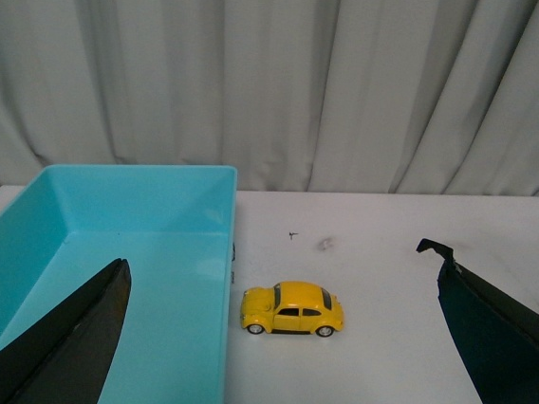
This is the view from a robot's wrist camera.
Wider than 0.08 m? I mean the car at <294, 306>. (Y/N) N.
